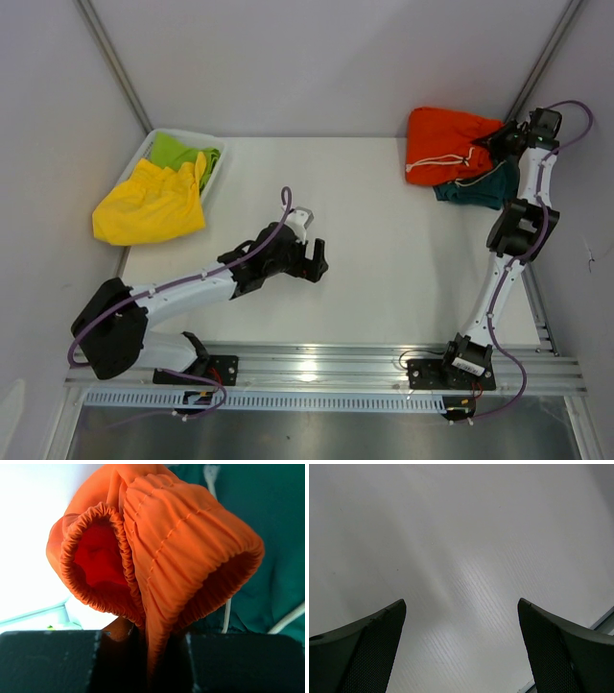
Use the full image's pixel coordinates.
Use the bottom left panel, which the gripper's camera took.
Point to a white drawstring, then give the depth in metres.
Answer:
(227, 612), 0.230 metres

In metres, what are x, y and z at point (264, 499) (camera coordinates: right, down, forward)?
(0.107, -0.076, 0.178)

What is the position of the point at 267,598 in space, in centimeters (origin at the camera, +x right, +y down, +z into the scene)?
(11.8, 2.1, 19.4)

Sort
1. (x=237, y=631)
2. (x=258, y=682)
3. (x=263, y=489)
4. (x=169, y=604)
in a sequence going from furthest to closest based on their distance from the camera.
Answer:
(x=237, y=631), (x=263, y=489), (x=169, y=604), (x=258, y=682)

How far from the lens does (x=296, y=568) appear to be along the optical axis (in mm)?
171

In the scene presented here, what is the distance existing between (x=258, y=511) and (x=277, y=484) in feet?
0.086

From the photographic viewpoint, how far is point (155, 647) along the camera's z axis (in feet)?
0.242

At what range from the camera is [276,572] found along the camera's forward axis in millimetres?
184

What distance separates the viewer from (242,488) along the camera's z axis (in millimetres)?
192

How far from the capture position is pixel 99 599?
96 mm

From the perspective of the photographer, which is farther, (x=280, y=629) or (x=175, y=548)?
(x=280, y=629)

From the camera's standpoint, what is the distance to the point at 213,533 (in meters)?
0.070

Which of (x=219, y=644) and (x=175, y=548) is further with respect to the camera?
(x=175, y=548)

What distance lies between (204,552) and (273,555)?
0.150 m

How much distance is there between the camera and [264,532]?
18.4 cm

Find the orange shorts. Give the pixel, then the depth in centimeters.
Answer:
(181,535), 7.4 centimeters

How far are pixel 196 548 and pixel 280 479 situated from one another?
0.157 meters

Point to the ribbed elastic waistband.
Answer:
(157, 559)

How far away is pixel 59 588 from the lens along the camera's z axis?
59.1cm

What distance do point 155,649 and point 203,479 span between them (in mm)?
220

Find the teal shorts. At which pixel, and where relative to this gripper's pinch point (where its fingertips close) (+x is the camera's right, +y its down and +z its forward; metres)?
[267,521], offset (0.111, -0.073, 0.031)
